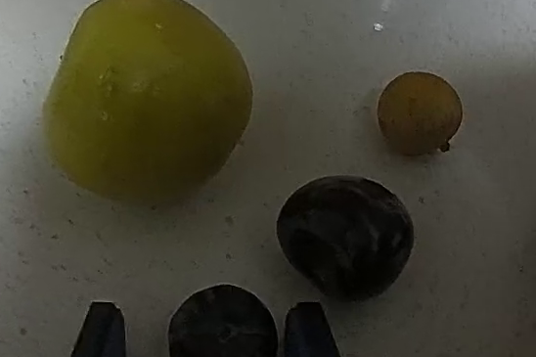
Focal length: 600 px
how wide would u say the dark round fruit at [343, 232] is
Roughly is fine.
It measures about 28 mm.
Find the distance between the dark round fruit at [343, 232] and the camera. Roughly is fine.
Around 119 mm.
